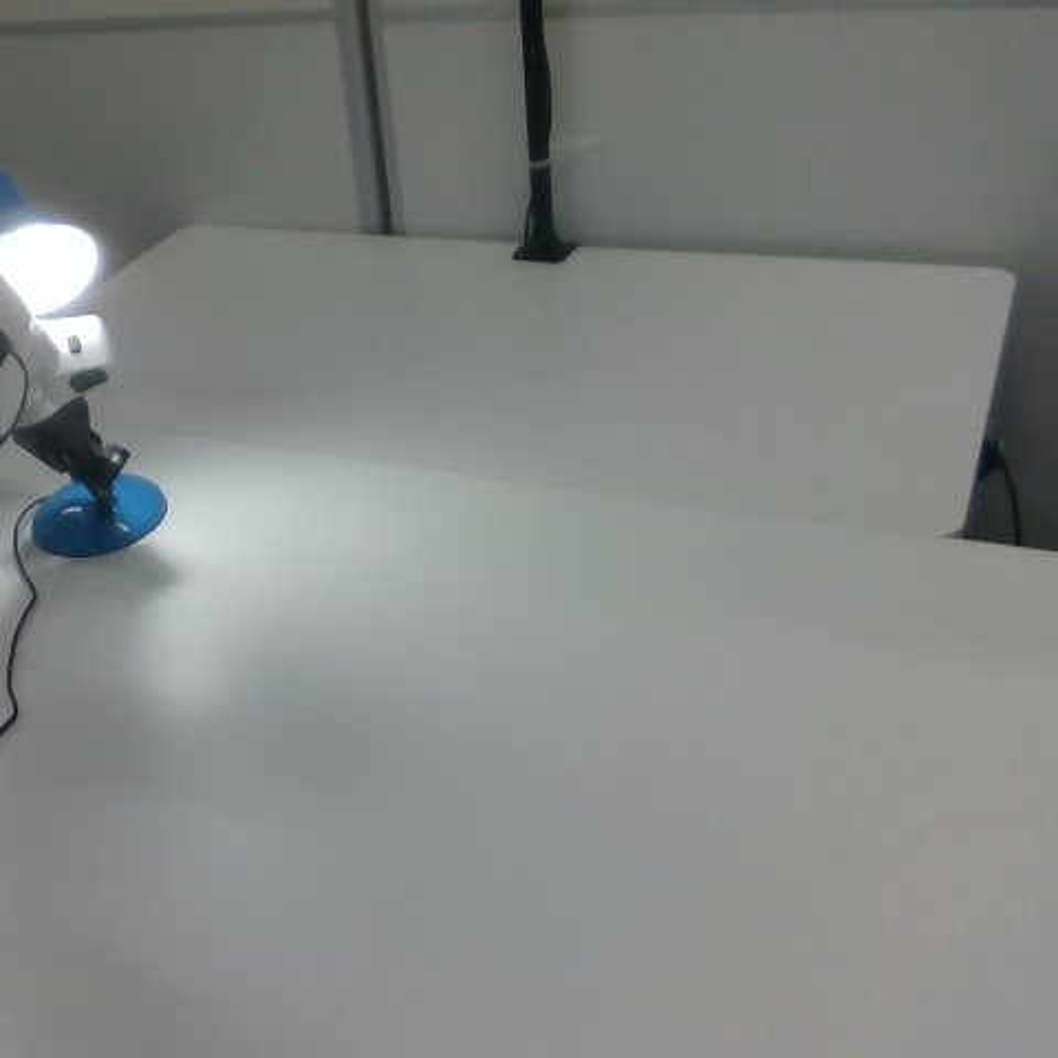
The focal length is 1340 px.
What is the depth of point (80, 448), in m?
1.256
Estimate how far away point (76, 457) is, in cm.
127.7
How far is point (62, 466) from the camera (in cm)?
130.3
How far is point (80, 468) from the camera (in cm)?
129.0
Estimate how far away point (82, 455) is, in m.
1.268
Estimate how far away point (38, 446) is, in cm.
123.0
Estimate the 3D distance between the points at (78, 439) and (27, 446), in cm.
4.6
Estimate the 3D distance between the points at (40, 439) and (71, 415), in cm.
3.6
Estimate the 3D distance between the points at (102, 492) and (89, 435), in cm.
11.0
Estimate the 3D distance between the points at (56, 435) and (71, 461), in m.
0.055
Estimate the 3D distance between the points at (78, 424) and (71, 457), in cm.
4.8
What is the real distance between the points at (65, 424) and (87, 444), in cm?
4.0
